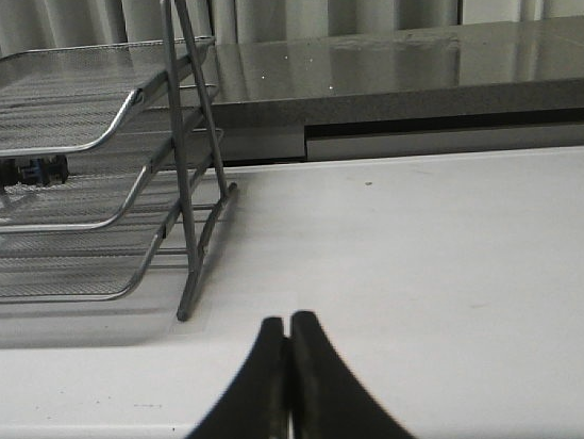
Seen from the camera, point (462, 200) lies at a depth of 609 millimetres.
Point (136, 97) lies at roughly 392 millimetres from the camera.
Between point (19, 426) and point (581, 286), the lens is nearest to point (19, 426).
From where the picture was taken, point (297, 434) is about 94 millimetres away.
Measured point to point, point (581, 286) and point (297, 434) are 430 millimetres apart.
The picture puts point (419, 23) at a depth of 1267 millimetres.
